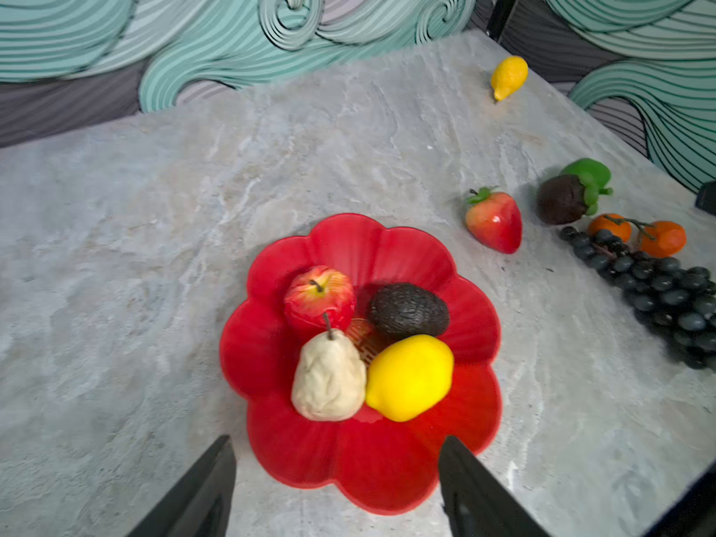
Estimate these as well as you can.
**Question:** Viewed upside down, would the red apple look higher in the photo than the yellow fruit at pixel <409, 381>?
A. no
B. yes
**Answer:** A

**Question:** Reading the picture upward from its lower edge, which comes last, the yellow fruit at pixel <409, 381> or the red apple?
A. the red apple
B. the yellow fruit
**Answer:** A

